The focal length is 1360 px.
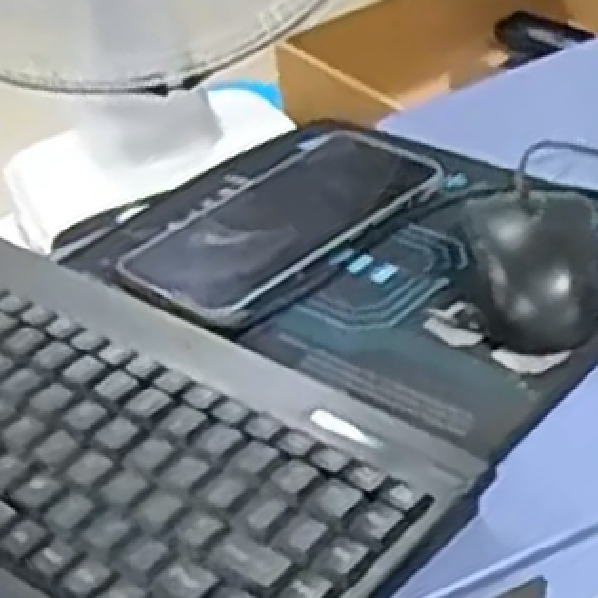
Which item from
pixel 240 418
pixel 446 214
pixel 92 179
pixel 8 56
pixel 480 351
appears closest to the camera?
pixel 240 418

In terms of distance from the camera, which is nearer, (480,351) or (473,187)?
(480,351)

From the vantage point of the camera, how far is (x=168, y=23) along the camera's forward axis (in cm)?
102.9

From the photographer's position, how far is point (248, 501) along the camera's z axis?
0.478 meters

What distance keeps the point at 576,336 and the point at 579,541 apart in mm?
118

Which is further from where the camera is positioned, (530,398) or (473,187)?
(473,187)

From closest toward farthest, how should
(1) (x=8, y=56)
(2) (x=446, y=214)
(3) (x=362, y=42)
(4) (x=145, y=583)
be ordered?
(4) (x=145, y=583), (2) (x=446, y=214), (1) (x=8, y=56), (3) (x=362, y=42)

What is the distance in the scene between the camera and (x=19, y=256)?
2.068ft

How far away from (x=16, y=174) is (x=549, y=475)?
85.2 centimetres

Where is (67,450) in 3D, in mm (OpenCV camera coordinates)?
(-87, 57, 511)

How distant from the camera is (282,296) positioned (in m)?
0.623

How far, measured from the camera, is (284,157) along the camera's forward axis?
0.712m

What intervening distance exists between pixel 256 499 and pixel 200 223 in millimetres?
232

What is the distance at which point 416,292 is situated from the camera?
619 mm

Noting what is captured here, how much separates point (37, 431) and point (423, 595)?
0.164m

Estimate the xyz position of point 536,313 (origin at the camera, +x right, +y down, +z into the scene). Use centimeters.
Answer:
(10.2, 0.6, 58.1)

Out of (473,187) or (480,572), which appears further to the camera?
(473,187)

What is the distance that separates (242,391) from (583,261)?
168 millimetres

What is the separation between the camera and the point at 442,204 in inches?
26.31

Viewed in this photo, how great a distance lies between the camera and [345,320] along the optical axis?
0.609m

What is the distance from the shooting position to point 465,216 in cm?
64.9

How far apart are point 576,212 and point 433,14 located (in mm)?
878

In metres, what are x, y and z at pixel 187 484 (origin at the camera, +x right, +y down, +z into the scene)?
(-0.040, 0.067, 0.487)
